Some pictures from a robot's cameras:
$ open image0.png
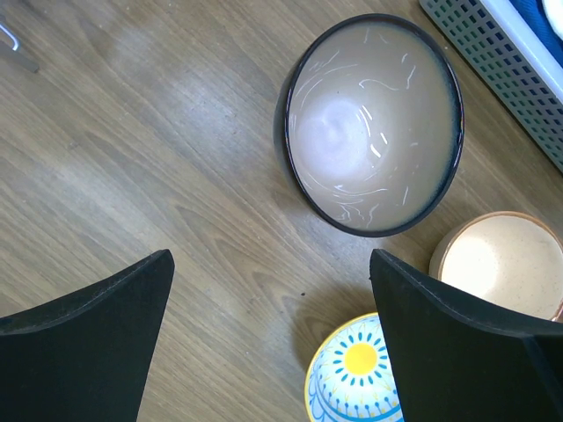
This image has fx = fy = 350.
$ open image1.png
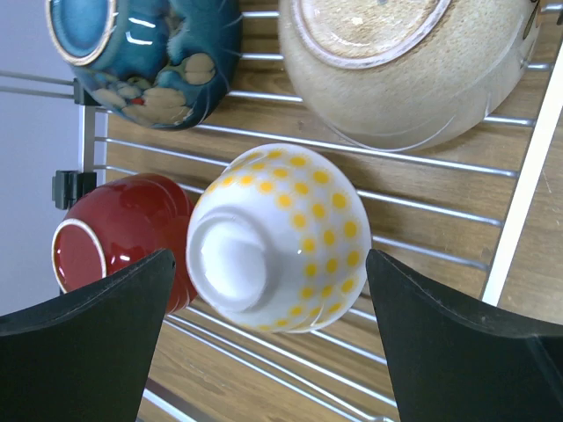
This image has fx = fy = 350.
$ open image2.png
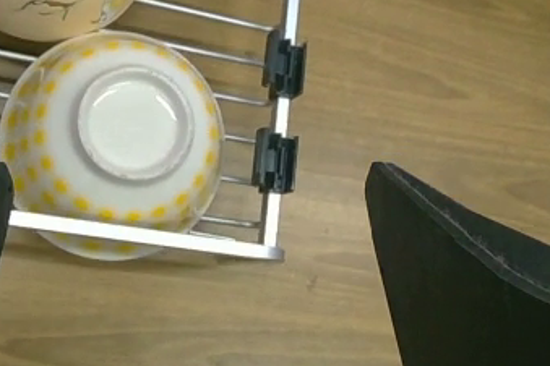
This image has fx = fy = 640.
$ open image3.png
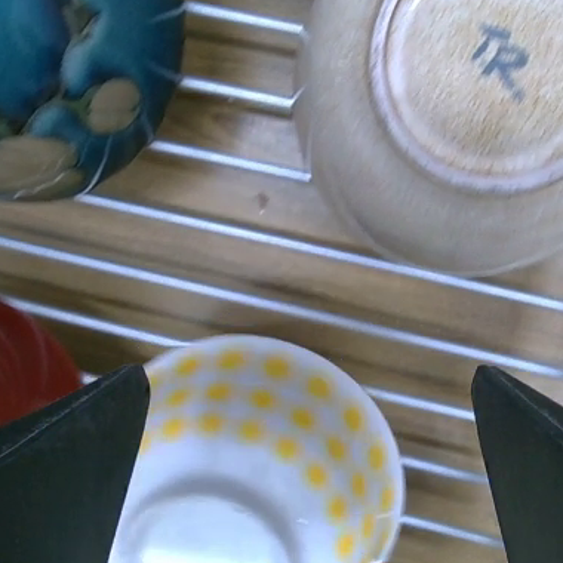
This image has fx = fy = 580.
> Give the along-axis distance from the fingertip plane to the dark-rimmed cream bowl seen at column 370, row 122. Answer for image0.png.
113 mm.
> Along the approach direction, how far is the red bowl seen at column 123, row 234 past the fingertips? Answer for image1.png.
51 mm.
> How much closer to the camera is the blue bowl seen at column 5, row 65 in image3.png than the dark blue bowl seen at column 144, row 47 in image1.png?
34 mm.
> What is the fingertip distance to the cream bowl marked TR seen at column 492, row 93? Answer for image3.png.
82 mm.
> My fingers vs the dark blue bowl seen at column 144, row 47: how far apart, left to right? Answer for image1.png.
Left 69 mm.
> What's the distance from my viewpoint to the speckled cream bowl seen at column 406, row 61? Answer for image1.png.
119 mm.
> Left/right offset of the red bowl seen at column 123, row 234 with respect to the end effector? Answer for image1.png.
Left 97 mm.
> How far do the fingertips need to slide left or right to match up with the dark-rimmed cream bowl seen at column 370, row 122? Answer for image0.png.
Right 65 mm.
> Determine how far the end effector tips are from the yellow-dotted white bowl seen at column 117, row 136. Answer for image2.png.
142 mm.
